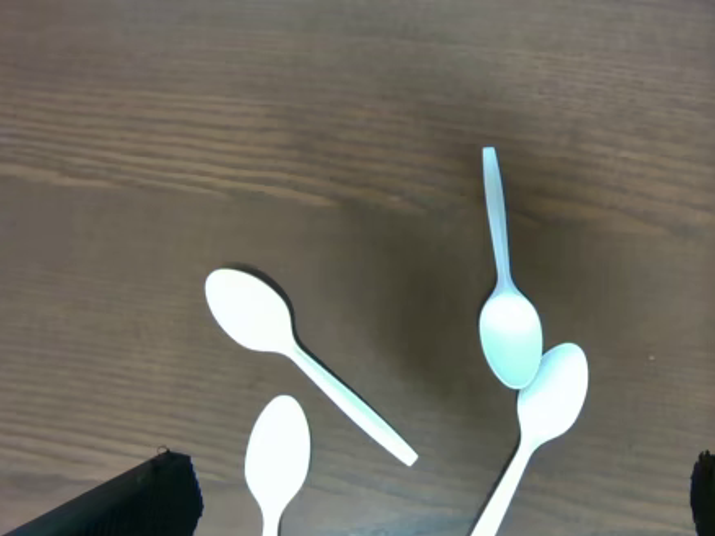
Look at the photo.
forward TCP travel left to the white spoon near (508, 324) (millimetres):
208
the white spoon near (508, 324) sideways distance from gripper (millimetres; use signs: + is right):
+42
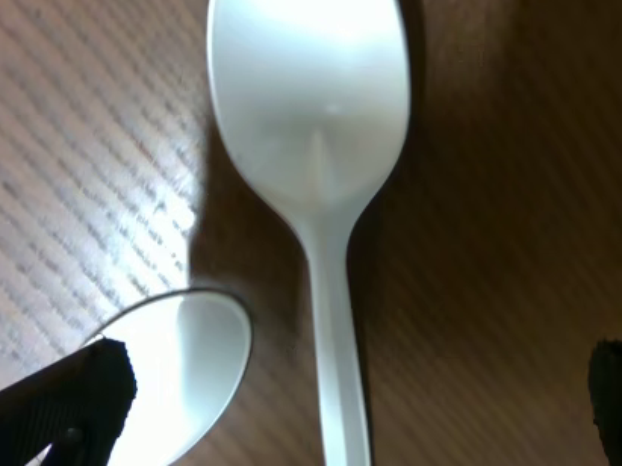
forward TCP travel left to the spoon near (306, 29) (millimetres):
27
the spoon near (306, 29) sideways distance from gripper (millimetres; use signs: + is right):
-8
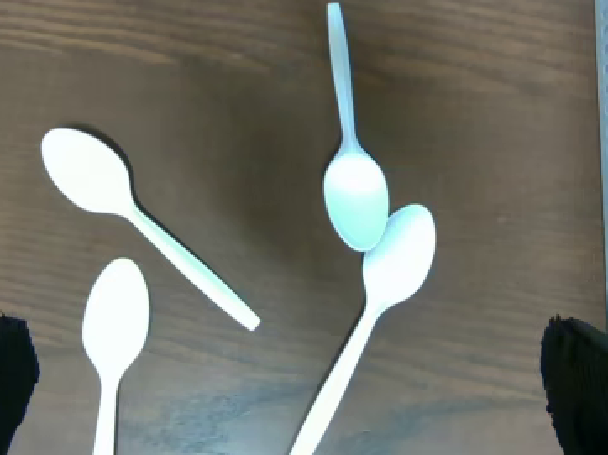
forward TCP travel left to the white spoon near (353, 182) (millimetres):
209
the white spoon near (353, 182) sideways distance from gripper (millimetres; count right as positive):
+42
